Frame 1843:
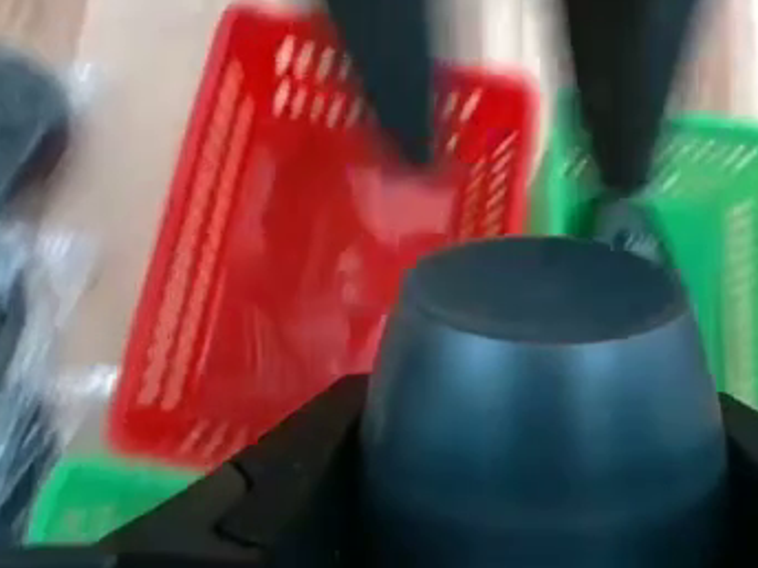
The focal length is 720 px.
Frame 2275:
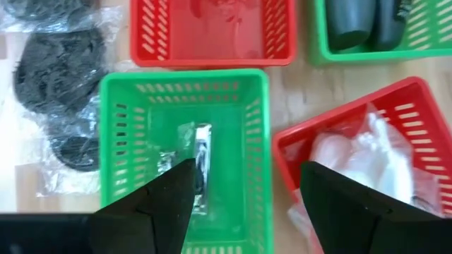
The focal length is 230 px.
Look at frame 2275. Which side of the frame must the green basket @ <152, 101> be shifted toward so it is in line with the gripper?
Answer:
Right.
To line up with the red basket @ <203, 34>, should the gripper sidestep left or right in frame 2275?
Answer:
Left.
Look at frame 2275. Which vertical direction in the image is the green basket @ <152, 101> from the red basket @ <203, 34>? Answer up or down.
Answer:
Down.
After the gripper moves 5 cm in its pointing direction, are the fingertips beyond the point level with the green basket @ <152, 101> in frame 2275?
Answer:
Nope.
